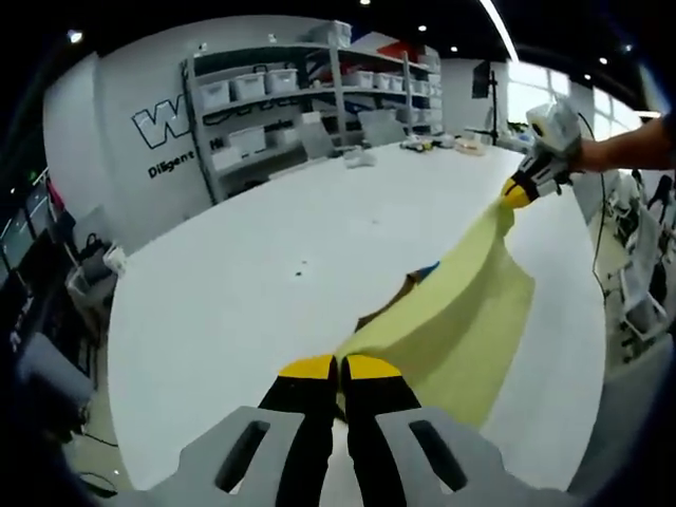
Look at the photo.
Calculate the distance from the spot at pixel (261, 156) to the spot at pixel (427, 118). Answer in centimetres. -> 331.6
Calculate the distance from the spot at pixel (425, 217) to the spot at pixel (362, 59). Answer in centimetres. -> 322.0
Calculate the distance from the spot at pixel (299, 406) to the spot at pixel (325, 358). Answer in centimetres. -> 3.8
Farther one, the spot at pixel (362, 59) or the spot at pixel (427, 118)? -> spot at pixel (427, 118)
